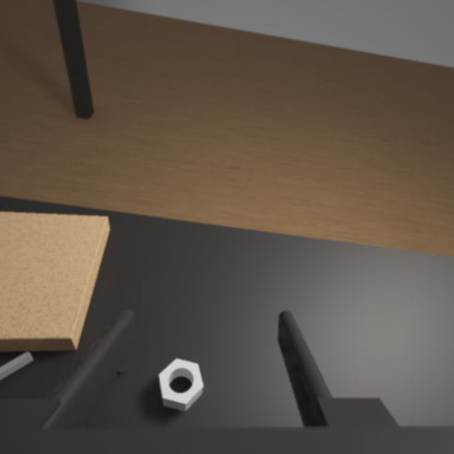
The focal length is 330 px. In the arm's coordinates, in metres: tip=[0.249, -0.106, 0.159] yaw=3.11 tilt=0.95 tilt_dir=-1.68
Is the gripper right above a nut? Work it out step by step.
Nut: at (177, 372)
Spot straight below the gripper: (192, 429)
Error right in the image ~ -0.017 m
Error up in the image ~ 0.039 m
Image right, in the arm's axes = (cos(yaw), sin(yaw)) = (cos(3.11), sin(3.11)) = (-1.000, 0.032)
Image up, in the arm's axes = (-sin(yaw), cos(yaw)) = (-0.032, -1.000)
Move = error right * image right + error up * image up = -0.017 * (-1.000, 0.032) + 0.039 * (-0.032, -1.000) = (0.016, -0.040) m
New position = tip + move = (0.249, -0.106) + (0.016, -0.040) = (0.265, -0.146) m
Distance to move = sqrt(0.016**2 + (-0.040)**2) = 0.043 m
Lined up (within 0.02 m)? 0.043 >= 0.02, so no
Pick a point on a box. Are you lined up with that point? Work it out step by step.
Box: at (20, 283)
Spot straight below the gripper: (192, 429)
Error right in the image ~ -0.170 m
Error up in the image ~ 0.109 m
Image right, in the arm's axes = (cos(yaw), sin(yaw)) = (cos(3.11), sin(3.11)) = (-1.000, 0.032)
Image up, in the arm's axes = (-sin(yaw), cos(yaw)) = (-0.032, -1.000)
Move = error right * image right + error up * image up = -0.170 * (-1.000, 0.032) + 0.109 * (-0.032, -1.000) = (0.167, -0.114) m
New position = tip + move = (0.249, -0.106) + (0.167, -0.114) = (0.416, -0.220) m
Distance to move = sqrt(0.167**2 + (-0.114)**2) = 0.202 m
Lined up (within 0.02 m)? 0.202 >= 0.02, so no
